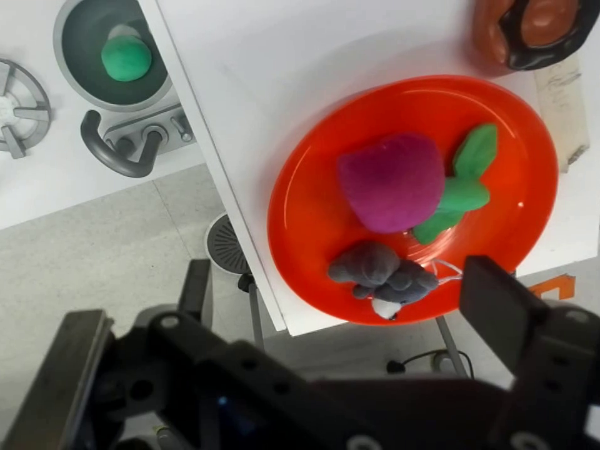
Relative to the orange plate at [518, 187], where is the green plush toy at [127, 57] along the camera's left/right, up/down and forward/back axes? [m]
0.331 m to the left; 0.182 m up; 0.265 m forward.
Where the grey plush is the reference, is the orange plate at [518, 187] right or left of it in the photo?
Right.
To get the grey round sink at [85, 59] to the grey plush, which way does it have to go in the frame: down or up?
Down.
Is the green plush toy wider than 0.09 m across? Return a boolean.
False
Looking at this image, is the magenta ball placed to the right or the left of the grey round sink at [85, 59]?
Right.
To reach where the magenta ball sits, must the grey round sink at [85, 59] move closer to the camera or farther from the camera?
Closer.
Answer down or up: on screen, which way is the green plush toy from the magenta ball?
Up.
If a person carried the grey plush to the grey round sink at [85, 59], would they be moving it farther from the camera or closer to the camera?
Farther.
